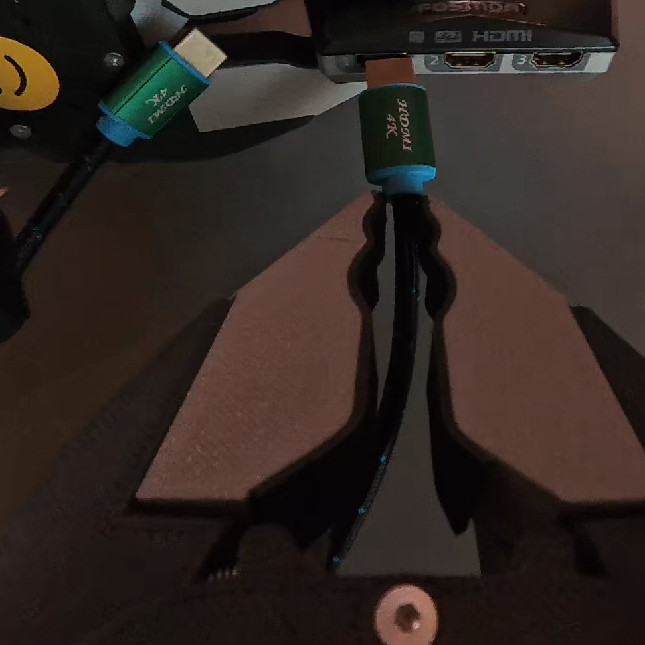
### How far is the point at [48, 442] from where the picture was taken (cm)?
22.6 centimeters

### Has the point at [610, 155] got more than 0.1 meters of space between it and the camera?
yes

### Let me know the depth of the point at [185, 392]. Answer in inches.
3.3 inches

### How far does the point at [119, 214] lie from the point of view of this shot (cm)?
23.8 centimeters

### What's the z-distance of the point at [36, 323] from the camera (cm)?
23.8 centimeters

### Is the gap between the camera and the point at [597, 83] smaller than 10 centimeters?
no

